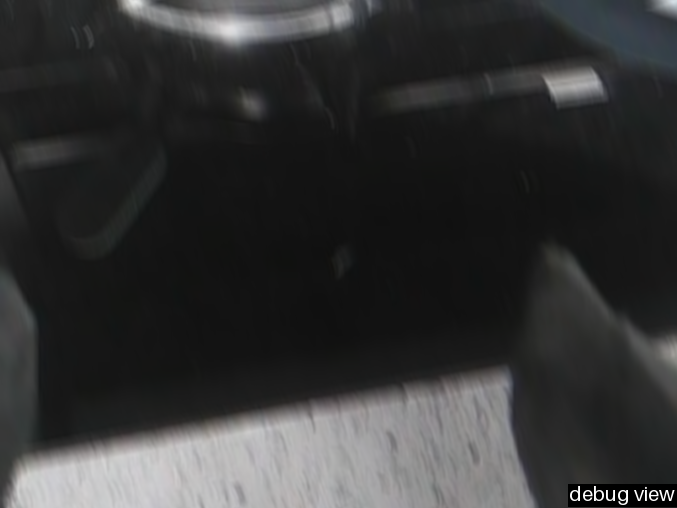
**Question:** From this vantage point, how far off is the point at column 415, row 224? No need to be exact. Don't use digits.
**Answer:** Thirty-four centimetres

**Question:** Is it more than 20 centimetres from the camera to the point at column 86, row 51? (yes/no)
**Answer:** Yes

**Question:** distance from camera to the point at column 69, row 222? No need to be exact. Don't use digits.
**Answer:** Thirty-three centimetres

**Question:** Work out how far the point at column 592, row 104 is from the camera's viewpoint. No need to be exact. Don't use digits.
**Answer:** Thirty-seven centimetres

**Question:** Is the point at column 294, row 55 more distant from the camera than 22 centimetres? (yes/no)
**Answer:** Yes

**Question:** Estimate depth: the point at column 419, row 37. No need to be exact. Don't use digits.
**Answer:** Thirty-eight centimetres

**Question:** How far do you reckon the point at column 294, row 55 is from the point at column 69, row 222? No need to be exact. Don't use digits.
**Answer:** Eleven centimetres

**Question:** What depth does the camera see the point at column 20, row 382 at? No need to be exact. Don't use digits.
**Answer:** Eleven centimetres

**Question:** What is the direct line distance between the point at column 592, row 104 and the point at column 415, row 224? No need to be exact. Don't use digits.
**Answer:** Nine centimetres

